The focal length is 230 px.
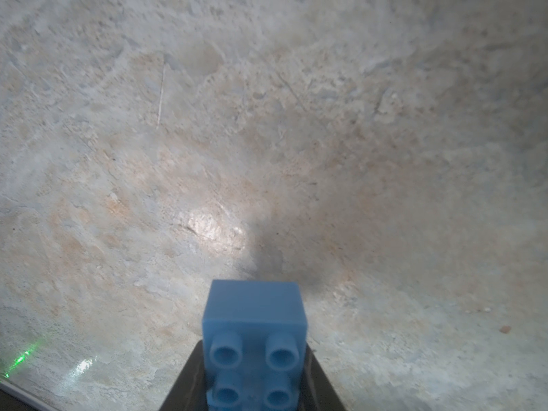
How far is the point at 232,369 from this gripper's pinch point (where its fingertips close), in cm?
2.1

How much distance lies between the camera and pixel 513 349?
110 millimetres

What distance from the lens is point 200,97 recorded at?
0.095 meters

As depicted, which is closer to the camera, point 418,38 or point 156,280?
point 418,38

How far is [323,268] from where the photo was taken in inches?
4.29

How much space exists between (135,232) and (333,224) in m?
0.100

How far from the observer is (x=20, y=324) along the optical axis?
144 mm

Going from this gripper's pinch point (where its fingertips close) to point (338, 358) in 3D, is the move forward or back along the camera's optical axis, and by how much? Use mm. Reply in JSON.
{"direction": "forward", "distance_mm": 29}

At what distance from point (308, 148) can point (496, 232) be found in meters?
0.078

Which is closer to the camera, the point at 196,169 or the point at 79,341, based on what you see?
the point at 196,169

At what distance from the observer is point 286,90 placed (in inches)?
3.62

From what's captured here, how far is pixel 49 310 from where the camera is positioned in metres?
0.137

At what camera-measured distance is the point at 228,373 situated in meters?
0.072

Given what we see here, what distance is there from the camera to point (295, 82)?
91 mm

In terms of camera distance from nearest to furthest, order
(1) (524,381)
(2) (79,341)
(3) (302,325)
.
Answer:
(3) (302,325), (1) (524,381), (2) (79,341)

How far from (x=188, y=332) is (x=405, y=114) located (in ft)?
0.474

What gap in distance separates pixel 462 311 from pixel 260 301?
0.092 metres

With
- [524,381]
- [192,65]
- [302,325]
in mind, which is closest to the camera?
[302,325]

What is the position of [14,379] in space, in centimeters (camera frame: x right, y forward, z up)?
(-21.4, 16.3, -13.4)

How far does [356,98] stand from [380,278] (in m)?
0.071

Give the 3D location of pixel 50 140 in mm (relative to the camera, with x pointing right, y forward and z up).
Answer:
(-113, 107, 31)

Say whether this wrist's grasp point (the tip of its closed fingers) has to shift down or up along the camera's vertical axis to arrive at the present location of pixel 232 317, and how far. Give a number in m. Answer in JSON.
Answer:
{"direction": "up", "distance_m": 0.022}

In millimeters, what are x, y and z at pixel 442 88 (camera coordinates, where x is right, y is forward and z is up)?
(57, 87, 37)

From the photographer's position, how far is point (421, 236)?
0.101 meters

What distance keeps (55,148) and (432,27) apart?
6.51 inches

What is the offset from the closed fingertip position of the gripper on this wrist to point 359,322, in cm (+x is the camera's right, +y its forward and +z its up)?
(5.0, 2.2, 0.2)

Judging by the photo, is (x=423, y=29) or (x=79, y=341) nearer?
(x=423, y=29)
